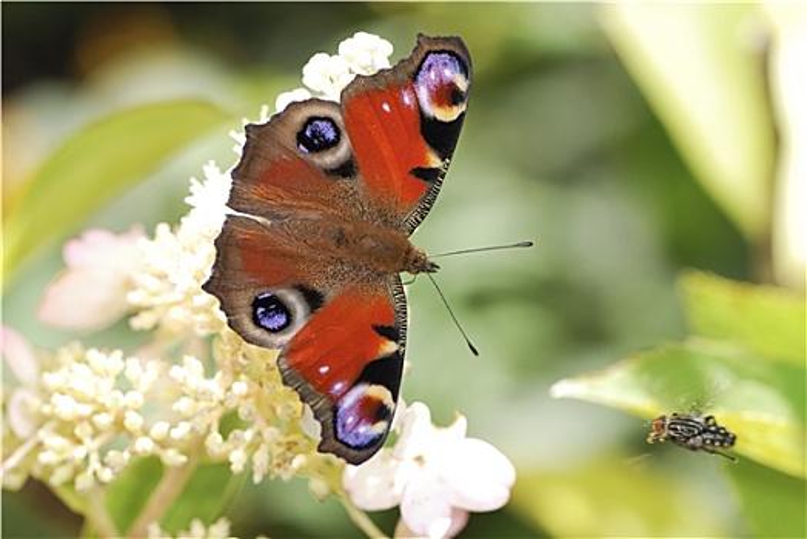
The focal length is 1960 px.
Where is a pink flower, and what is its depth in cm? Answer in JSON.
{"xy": [93, 281], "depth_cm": 27.8}
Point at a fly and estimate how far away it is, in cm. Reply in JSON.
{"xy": [692, 433], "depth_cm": 25.5}
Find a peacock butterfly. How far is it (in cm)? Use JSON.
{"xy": [342, 236], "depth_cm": 25.0}
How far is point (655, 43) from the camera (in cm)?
37.3
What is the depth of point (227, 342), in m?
0.244
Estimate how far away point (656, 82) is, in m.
0.370
